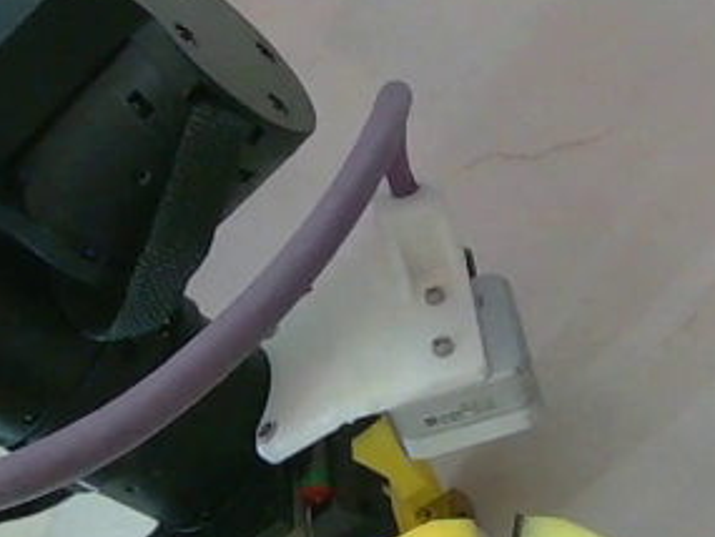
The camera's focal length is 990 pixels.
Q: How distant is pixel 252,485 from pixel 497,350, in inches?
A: My estimate is 3.1 in.
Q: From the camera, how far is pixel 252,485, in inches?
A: Roughly 11.0 in.
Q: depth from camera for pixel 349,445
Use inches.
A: Maybe 11.7 in.
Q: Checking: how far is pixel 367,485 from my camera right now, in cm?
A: Its depth is about 29.4 cm.
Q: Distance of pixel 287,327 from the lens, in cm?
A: Its depth is about 28.4 cm.
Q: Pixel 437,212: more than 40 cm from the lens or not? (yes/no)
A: No.
